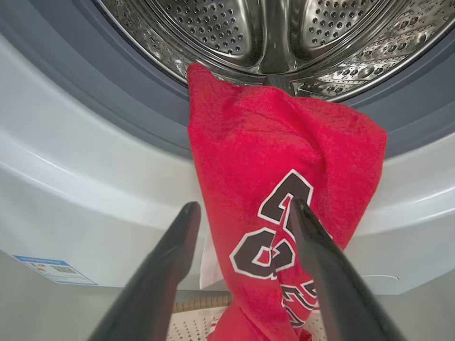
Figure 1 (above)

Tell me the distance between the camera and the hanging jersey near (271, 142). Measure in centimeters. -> 14.6 cm.
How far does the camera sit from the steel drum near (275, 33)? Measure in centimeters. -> 37.3 cm.
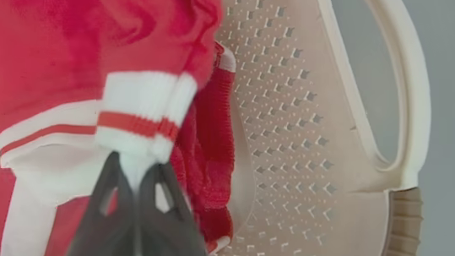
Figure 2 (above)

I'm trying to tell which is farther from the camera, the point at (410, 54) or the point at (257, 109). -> The point at (257, 109).
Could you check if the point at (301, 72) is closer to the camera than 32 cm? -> Yes.
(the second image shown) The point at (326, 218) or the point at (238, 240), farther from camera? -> The point at (238, 240).
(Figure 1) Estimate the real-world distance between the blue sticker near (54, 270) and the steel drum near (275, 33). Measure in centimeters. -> 47.5 cm.
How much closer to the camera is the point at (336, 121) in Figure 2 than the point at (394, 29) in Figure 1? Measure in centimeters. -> 11.3 cm.
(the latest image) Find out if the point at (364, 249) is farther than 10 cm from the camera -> Yes.
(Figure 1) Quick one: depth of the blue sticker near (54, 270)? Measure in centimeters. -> 32.2 cm.
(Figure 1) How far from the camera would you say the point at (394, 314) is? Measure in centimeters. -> 35.3 cm.
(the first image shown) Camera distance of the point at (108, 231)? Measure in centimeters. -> 21.8 cm.
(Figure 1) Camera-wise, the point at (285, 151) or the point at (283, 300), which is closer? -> The point at (285, 151).
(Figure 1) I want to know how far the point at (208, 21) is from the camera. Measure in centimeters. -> 36.6 cm.
